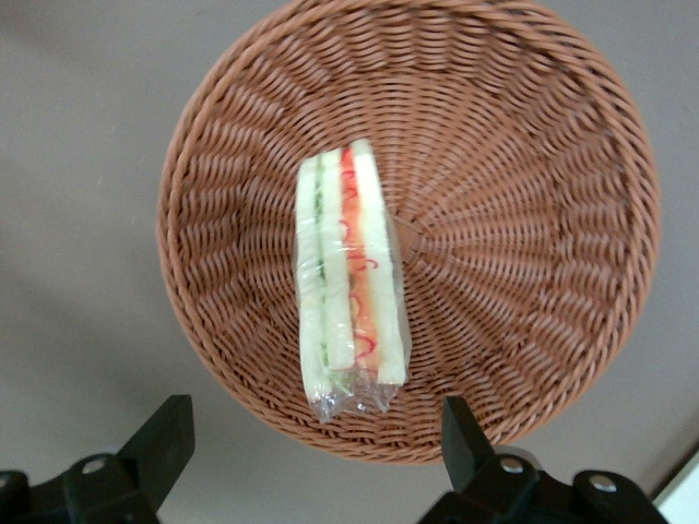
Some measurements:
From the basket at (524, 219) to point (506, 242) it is 2 centimetres.
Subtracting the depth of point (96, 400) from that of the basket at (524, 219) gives -8 centimetres.
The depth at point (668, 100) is 27 centimetres.
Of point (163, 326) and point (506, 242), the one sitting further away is point (163, 326).
